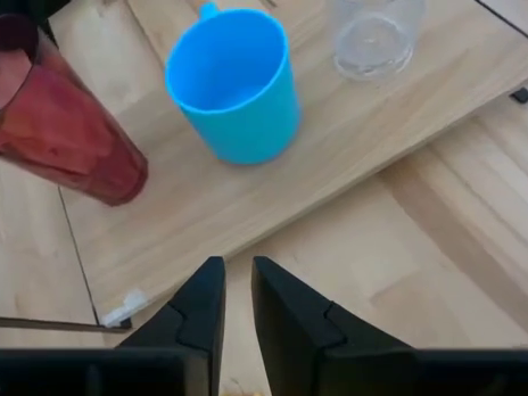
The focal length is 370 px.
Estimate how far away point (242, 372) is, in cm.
30.5
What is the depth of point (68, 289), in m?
0.394
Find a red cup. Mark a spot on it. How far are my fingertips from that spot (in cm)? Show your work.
Where the fingertips would meet: at (245, 271), depth ≈ 10.9 cm
Red cup: at (29, 108), depth ≈ 22.6 cm
Forward = object depth − fingertip depth = 22.6 − 10.9 = 11.7 cm
Right of the fingertips ≈ -12.2 cm
Down from the fingertips ≈ -8.0 cm
Distance = √(forward² + right² + down²) = √(11.7² + (-12.2)² + (-8.0)²) = 18.7 cm
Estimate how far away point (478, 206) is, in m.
0.289
